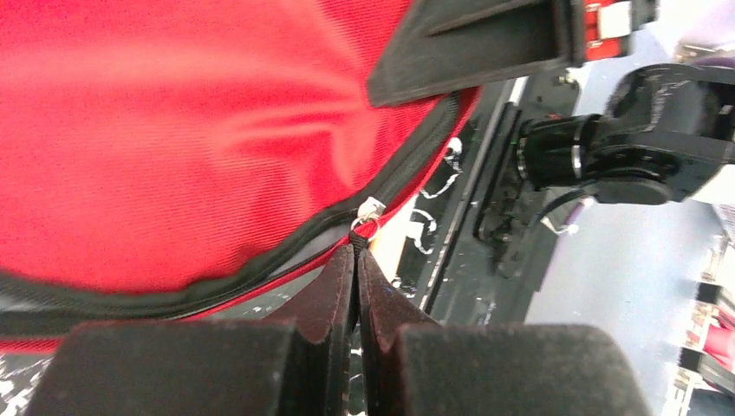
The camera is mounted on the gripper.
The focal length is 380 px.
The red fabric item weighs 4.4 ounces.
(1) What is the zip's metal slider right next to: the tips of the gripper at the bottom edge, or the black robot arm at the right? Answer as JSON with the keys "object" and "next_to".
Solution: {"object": "metal zip slider", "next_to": "tips of the gripper at the bottom edge"}
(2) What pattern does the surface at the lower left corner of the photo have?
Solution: It is speckled, with many small light and dark flecks.
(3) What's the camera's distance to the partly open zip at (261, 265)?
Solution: Close to 16.6cm.
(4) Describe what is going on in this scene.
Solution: A dark gripper at the bottom of the view is at the slider of a black zip on a piece of bright red fabric. Another dark gripper reaches in from the top right beside the fabric, and black robot parts stand at the right. The background is a speckled surface and a plain pale grey area.
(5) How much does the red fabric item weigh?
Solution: The red fabric item weighs 4.4 ounces.
